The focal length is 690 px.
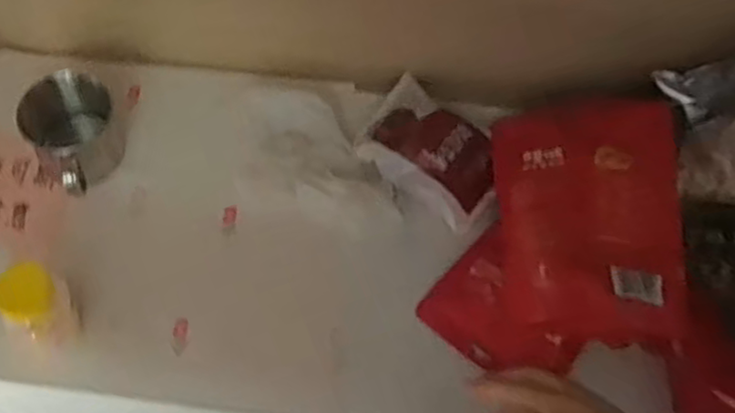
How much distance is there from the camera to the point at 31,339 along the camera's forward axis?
0.572 metres

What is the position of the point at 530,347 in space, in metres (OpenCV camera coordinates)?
(0.137, 0.121, 0.654)

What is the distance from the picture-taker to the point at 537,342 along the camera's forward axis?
655 millimetres

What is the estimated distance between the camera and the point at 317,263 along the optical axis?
26.65 inches

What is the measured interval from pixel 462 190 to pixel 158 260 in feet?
1.005

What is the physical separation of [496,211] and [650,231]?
0.129m

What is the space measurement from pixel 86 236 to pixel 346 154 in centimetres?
27.3

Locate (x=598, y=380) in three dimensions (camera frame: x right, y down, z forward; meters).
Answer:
(0.202, 0.155, 0.690)

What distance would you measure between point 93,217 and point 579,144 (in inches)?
18.76

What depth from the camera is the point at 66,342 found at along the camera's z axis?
0.584 metres

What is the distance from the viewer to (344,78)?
2.553 feet

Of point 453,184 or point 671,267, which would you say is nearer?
point 671,267

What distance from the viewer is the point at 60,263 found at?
0.636m

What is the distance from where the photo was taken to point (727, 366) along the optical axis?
0.625 metres

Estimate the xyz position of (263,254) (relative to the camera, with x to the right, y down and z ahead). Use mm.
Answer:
(-102, 47, 675)

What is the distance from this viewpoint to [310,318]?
66.0cm

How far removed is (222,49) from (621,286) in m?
0.452

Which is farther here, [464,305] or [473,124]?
[473,124]

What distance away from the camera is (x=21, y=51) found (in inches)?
28.58

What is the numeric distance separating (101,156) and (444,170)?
13.65 inches
